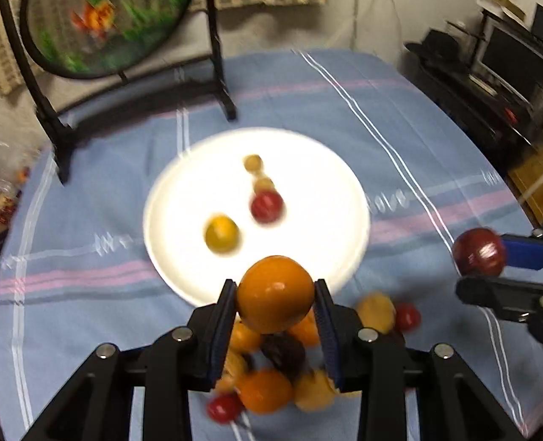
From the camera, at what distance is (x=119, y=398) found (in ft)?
0.169

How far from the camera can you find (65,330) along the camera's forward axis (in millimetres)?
222

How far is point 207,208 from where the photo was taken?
1.034 feet

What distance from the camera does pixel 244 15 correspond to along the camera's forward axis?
80.4 cm

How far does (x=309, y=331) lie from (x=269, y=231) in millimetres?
125

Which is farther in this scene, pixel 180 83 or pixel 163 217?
pixel 180 83

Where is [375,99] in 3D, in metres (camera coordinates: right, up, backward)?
(0.204, 0.238, -0.442)

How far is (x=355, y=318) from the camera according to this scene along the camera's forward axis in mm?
89

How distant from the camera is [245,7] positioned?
77.4 cm

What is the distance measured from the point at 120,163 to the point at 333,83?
1.416 ft

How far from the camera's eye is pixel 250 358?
226mm

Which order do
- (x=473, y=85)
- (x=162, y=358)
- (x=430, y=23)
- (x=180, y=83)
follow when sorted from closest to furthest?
(x=162, y=358) → (x=180, y=83) → (x=473, y=85) → (x=430, y=23)

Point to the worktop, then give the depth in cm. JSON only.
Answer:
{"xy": [422, 154], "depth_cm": 36.5}

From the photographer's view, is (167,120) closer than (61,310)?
No

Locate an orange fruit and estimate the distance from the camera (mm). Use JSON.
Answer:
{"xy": [276, 293], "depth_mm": 103}

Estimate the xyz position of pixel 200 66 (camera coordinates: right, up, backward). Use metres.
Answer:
(-0.179, 0.385, -0.552)

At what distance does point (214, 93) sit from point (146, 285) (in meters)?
0.366

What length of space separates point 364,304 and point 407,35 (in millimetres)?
1406

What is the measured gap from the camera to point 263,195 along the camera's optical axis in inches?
11.04

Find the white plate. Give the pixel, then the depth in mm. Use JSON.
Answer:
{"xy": [316, 162], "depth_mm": 339}
